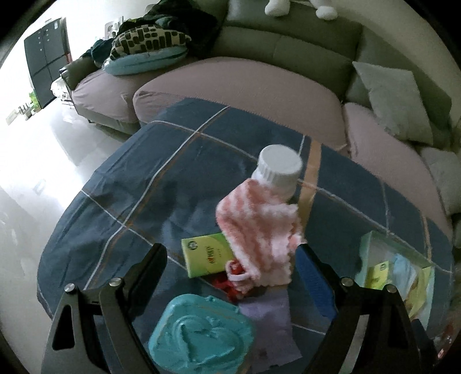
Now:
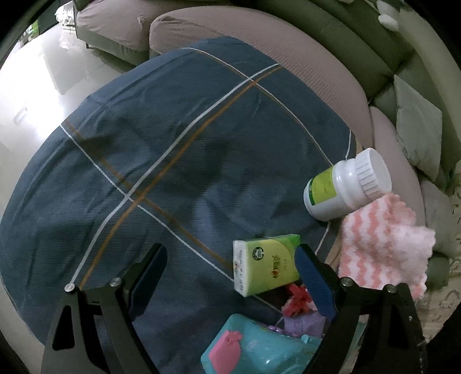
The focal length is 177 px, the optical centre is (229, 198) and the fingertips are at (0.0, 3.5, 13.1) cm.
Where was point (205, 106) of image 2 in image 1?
[162, 163]
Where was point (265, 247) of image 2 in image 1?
[198, 241]
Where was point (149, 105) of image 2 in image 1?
[129, 171]
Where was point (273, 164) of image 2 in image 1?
[212, 188]
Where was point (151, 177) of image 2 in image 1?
[135, 212]
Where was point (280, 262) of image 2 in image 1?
[214, 251]
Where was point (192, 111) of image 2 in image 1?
[154, 168]
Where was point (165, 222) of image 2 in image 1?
[144, 236]
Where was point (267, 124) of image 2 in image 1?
[206, 161]
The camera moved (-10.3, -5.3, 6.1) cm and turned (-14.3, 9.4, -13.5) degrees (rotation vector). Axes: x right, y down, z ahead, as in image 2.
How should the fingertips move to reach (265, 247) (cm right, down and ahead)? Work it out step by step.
Same point in image 1: (198, 241)
Lens distortion: small
With the camera's turn undone = (198, 241) rotated by (14.3, -9.4, 13.5) degrees = (164, 185)
Parallax in x = 164 - 265 = -101 px
Pixels from centre = 164 - 229 = -65 px
Depth = (focal length · move right - pixels from centre · move ahead) / parallax = (177 · (-10.3) - (-65) · 6.1) / (-101) = (-1823.1 - (-396.5)) / (-101) = -1426.6 / (-101) = 14.1 cm
Right of the camera ≈ 3.0 cm
Down from the camera ≈ 4.1 cm
Offset = (right, down, depth) - fingertips = (3.0, 4.1, 14.1) - (0.0, 3.5, 13.1) = (3.0, 0.6, 1.0) cm
If I closed now, would that point be between the fingertips? maybe
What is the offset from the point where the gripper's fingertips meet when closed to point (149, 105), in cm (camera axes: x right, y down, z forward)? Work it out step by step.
Same point in image 1: (129, 171)
Lens distortion: too large to triangulate
Estimated depth ≈ 14.7 cm
Right of the camera ≈ -8.0 cm
Down from the camera ≈ -9.3 cm
Offset = (right, down, depth) - fingertips = (-8.0, -9.3, 14.7) - (0.0, 3.5, 13.1) = (-8.0, -12.8, 1.6) cm
If I closed now, would that point be between the fingertips? no
